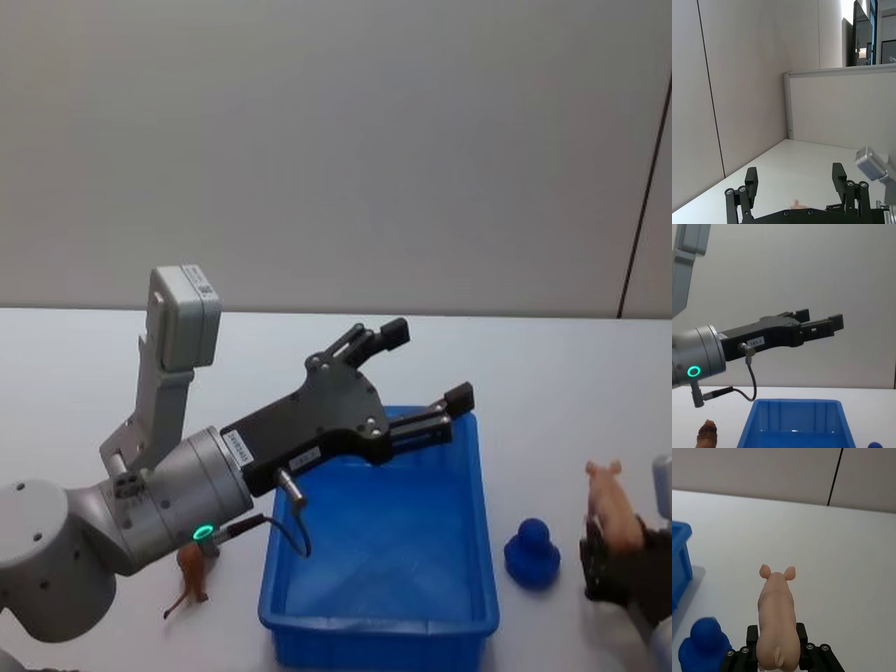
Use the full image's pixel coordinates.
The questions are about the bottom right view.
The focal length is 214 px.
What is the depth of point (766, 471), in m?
0.44
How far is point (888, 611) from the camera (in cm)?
26.4
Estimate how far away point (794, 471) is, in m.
0.44
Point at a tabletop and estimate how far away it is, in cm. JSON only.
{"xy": [868, 555], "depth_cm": 34.8}
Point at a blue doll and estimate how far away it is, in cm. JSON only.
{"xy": [703, 647], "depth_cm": 17.8}
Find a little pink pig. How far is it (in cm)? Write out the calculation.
Position in the image: (776, 610)
Edge pixels: (758, 618), (795, 620)
Size in the image = √((795 - 758)² + (620 - 618)²) = 37 px
Real size ≈ 2.6 cm
Depth = focal length × real size / size in the image = 214 × 2.6 / 37 = 15.0 cm
